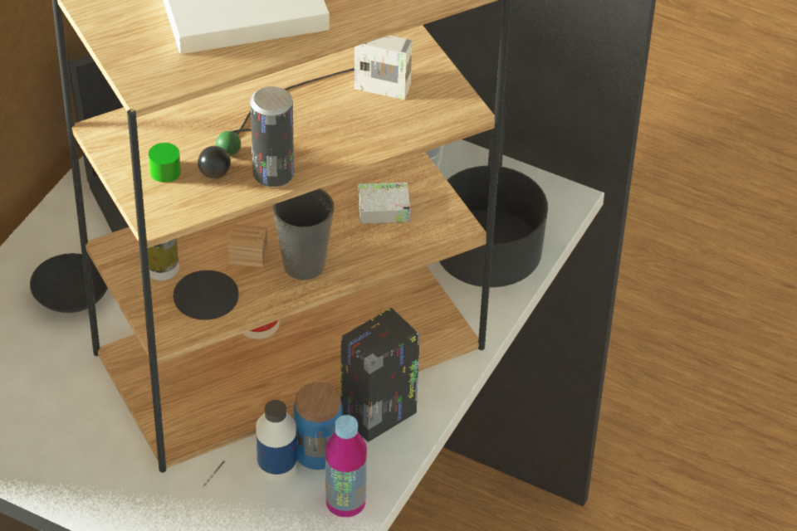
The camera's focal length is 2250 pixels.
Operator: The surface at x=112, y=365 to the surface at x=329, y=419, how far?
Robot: 0.38 m.
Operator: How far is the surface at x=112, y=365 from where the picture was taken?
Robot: 3.26 m.
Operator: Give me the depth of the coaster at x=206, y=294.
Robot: 3.06 m.
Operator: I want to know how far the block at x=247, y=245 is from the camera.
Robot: 3.08 m.
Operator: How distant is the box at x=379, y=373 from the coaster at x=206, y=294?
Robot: 0.26 m.
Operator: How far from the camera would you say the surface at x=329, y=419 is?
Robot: 3.08 m.
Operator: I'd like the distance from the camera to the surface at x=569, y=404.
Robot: 4.06 m.
